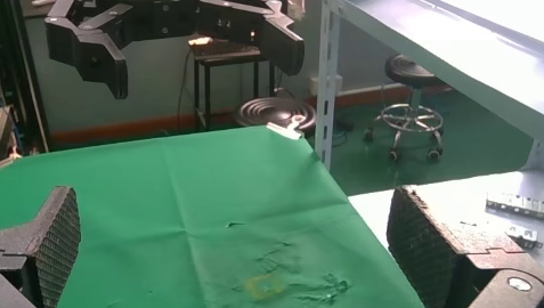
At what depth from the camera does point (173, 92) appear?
2454 millimetres

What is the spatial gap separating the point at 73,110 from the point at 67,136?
148 mm

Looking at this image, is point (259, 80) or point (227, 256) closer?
point (227, 256)

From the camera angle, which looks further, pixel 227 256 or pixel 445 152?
pixel 445 152

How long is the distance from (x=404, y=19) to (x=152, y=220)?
425 mm

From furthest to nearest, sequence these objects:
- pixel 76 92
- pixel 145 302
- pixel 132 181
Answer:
1. pixel 76 92
2. pixel 132 181
3. pixel 145 302

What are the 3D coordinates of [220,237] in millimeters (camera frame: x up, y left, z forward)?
(-112, 69, 656)

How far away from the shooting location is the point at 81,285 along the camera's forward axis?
0.56 m

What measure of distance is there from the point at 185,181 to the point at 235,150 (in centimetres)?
12.4

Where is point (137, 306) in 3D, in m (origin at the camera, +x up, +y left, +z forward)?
(-0.173, 0.153, 0.543)

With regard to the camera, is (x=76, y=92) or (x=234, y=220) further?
(x=76, y=92)

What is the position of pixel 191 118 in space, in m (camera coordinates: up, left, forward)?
(0.184, 0.421, 2.542)

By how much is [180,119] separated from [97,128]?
424mm

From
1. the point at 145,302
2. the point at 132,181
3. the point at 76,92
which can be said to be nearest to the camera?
the point at 145,302

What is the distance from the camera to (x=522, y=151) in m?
2.54

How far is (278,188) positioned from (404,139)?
1.94 meters

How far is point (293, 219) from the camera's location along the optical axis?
69.7cm

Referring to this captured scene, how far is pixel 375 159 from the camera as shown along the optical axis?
2424mm

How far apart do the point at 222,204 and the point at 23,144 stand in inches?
57.33

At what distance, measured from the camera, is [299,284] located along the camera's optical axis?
23.10 inches

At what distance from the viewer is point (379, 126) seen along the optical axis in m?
2.70

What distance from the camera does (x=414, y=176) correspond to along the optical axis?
90.96 inches

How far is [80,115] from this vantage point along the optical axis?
2.37 metres
